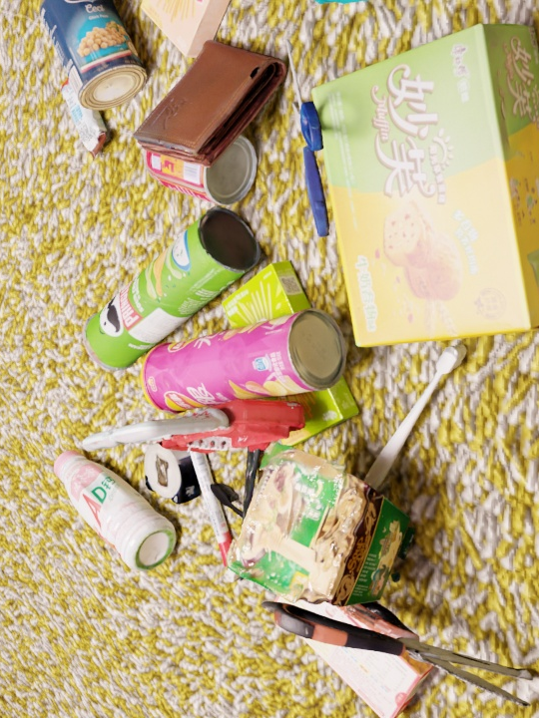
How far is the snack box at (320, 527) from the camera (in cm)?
78.7
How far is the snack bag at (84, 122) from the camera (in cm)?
100.3
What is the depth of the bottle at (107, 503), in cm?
109.1
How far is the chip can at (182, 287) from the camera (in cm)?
92.8
